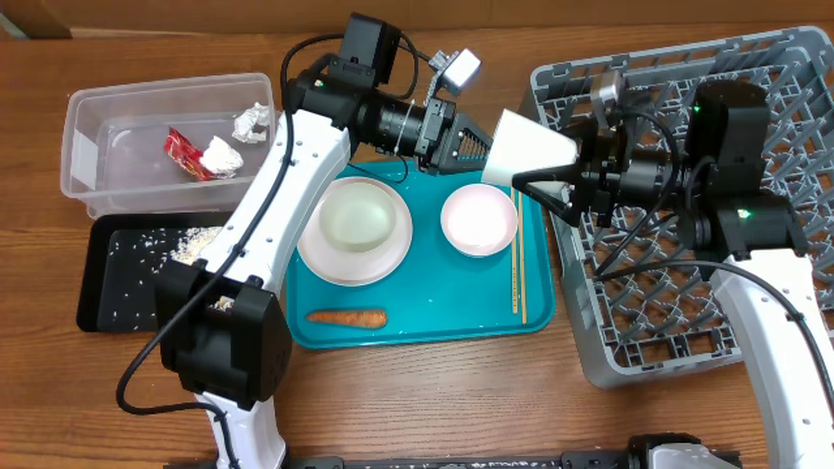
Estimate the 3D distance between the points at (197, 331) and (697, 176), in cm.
47.0
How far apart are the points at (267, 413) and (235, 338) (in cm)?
18.2
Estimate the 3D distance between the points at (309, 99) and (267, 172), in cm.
8.7
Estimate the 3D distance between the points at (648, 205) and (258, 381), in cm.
39.8
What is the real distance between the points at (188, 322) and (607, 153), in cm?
40.9
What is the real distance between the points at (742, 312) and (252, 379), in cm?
39.8
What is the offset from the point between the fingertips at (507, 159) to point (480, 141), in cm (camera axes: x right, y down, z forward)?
-3.0, -2.1, 0.5
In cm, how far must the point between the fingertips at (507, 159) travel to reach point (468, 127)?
5.7
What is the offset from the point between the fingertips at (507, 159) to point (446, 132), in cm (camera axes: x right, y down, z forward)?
-6.8, -2.6, -2.2
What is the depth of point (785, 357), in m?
0.436
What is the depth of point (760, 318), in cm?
45.6
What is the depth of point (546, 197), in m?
0.604
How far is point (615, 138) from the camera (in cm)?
60.8
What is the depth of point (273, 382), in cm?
51.3
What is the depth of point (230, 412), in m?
0.541
